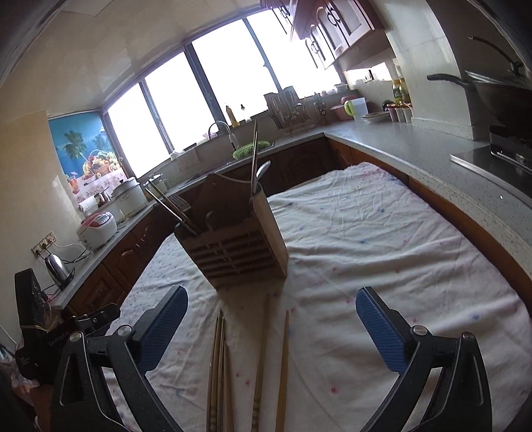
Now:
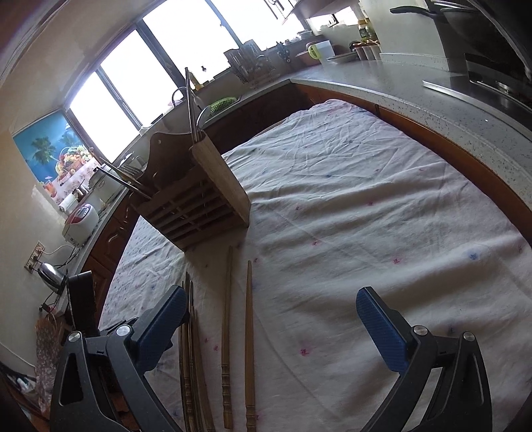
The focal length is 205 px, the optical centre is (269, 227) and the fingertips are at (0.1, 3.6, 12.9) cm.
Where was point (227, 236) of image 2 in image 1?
[264, 283]
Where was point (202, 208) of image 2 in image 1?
[247, 255]
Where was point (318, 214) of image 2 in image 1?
[352, 276]
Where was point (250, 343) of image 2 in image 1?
[284, 380]
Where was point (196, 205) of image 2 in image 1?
[242, 251]
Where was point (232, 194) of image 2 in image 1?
[277, 247]
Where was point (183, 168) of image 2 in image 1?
[237, 216]
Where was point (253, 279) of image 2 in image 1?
[290, 327]
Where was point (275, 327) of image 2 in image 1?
[308, 369]
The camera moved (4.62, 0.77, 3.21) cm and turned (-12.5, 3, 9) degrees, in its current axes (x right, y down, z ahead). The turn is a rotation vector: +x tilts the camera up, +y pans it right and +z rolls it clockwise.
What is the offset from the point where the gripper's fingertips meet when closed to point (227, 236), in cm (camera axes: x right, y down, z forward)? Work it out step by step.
Match in image 1: (264, 283)
Lens distortion: small
Without the rotation = (264, 283) rotated by (12.5, -3, -9) degrees = (259, 238)
Parallax in x = 259 - 227 = 32 px
Pixels from centre = 259 - 269 = -10 px
Depth = (focal length · move right - pixels from centre · move ahead) / parallax = (205 · 4.62 - (-10) · 3.21) / 32 = (947.1 - (-32.1)) / 32 = 979.2 / 32 = 30.6 cm
Right of the camera ≈ -6.4 cm
Down from the camera ≈ 1.2 cm
From the fingertips = (right, down, depth) - fingertips = (-6.4, 1.2, 30.6) - (0.1, 3.6, 12.9) = (-6.5, -2.4, 17.7) cm
Is that point where the fingertips would close? no
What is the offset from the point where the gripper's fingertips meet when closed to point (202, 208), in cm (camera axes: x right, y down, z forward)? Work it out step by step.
Match in image 1: (247, 255)
Lens distortion: too large to triangulate
Estimated depth ≈ 27.4 cm
Right of the camera ≈ -9.4 cm
Down from the camera ≈ -2.7 cm
From the fingertips = (right, down, depth) - fingertips = (-9.4, -2.7, 27.4) - (0.1, 3.6, 12.9) = (-9.5, -6.3, 14.5) cm
Is that point where the fingertips would close? no
